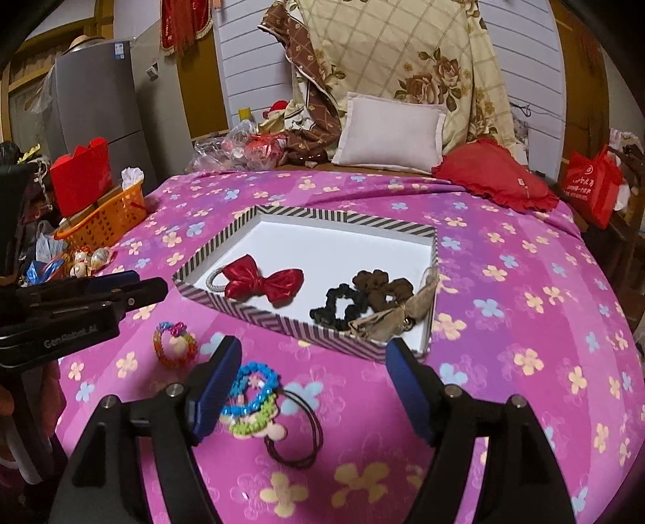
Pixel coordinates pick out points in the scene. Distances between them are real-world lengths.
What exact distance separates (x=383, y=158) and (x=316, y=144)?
25.9 centimetres

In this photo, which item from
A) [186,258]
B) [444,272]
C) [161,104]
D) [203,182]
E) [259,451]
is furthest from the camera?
[161,104]

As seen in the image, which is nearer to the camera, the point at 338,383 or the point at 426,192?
the point at 338,383

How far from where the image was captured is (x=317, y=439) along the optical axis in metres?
0.175

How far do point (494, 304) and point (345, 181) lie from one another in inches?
18.15

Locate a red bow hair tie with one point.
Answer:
(262, 280)

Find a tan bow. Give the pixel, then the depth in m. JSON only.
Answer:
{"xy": [387, 321], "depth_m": 0.222}

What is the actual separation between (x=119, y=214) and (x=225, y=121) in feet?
3.087

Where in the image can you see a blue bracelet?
(252, 387)

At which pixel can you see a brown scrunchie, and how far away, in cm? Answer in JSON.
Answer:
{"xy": [381, 286], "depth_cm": 28.6}

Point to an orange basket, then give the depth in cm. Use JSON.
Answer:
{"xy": [107, 216], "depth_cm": 49.4}

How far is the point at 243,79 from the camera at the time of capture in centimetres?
96.5

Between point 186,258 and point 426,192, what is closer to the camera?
point 186,258

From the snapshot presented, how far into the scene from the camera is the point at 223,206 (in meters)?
0.576

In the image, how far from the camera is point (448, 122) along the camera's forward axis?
737 millimetres

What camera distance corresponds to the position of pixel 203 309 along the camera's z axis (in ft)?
1.009

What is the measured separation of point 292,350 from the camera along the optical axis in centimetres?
24.9

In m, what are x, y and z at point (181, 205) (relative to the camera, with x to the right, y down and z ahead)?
(-0.378, -0.205, 0.625)

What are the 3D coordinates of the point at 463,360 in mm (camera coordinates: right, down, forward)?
(157, 88, 209)

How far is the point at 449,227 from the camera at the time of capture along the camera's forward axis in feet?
1.327

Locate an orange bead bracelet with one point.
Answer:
[174, 343]

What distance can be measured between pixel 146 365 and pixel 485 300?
44.0 cm

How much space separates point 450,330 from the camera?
241mm
